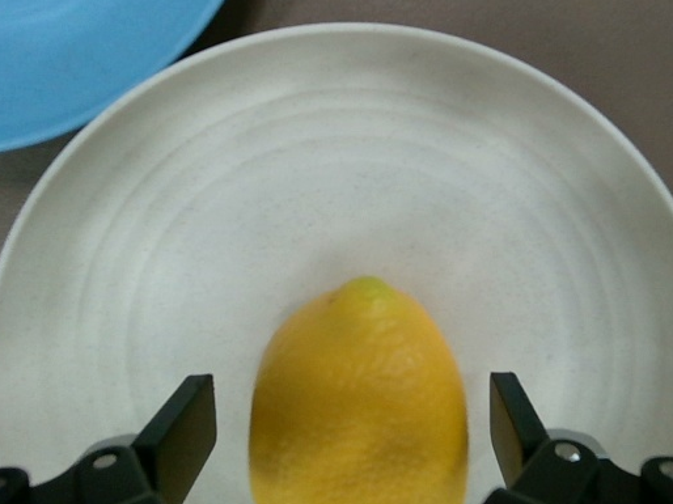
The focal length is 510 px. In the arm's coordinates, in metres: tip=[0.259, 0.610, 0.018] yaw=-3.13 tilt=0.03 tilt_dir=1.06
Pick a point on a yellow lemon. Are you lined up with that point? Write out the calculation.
Yellow lemon: at (360, 403)
Where the gripper would land: (352, 385)
Gap right in the image ≈ 0.005 m
Gap up in the image ≈ 0.015 m (measured parallel to the ground, though from here the point appears below the landing spot)
Image right, in the arm's axes = (cos(yaw), sin(yaw)) = (cos(-3.13), sin(-3.13)) = (-1.000, -0.012)
Image up, in the arm's axes = (-sin(yaw), cos(yaw)) = (0.012, -1.000)
Move = gap right × image right + gap up × image up = 0.005 × (-1.000, -0.012) + 0.015 × (0.012, -1.000) = (-0.005, -0.015) m
Goal = tip + move = (0.259, 0.610) + (-0.005, -0.015) = (0.254, 0.595) m
Length of the move = √((-0.005)² + (-0.015)²) = 0.016 m
Lined up (within 0.02 m)? 0.016 < 0.02, so yes
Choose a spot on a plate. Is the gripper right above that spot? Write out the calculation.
Plate: at (487, 172)
Where the gripper would land: (352, 385)
Gap right in the image ≈ 0.045 m
Gap up in the image ≈ 0.068 m
Image right, in the arm's axes = (cos(yaw), sin(yaw)) = (cos(-3.13), sin(-3.13)) = (-1.000, -0.012)
Image up, in the arm's axes = (-sin(yaw), cos(yaw)) = (0.012, -1.000)
Move = gap right × image right + gap up × image up = 0.045 × (-1.000, -0.012) + 0.068 × (0.012, -1.000) = (-0.044, -0.069) m
Goal = tip + move = (0.259, 0.610) + (-0.044, -0.069) = (0.215, 0.541) m
Length of the move = √((-0.044)² + (-0.069)²) = 0.082 m
Lined up (within 0.02 m)? 0.082 ≥ 0.02, so no
